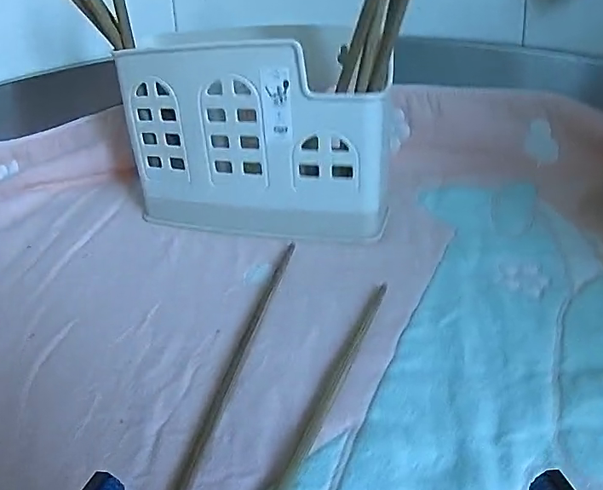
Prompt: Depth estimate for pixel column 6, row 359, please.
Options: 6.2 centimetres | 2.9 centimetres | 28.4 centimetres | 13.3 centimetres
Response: 28.4 centimetres

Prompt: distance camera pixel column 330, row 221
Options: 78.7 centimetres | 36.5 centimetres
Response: 36.5 centimetres

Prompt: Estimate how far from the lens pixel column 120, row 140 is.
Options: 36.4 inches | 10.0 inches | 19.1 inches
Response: 19.1 inches

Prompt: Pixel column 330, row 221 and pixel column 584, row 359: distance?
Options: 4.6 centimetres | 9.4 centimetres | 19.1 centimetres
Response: 19.1 centimetres

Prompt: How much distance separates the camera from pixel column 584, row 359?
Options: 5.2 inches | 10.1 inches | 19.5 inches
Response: 10.1 inches

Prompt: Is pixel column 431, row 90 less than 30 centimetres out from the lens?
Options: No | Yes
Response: No

